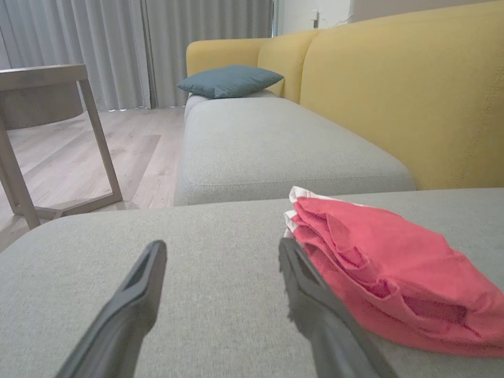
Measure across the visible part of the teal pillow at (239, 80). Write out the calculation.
Physical size ≈ 64.6 cm
Edge pixels: (177, 85), (282, 78)
Size in pixels = √((282 − 177)² + (85 − 78)²) = 105 px
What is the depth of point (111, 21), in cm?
306.9
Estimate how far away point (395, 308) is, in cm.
19.0
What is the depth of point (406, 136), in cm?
72.2
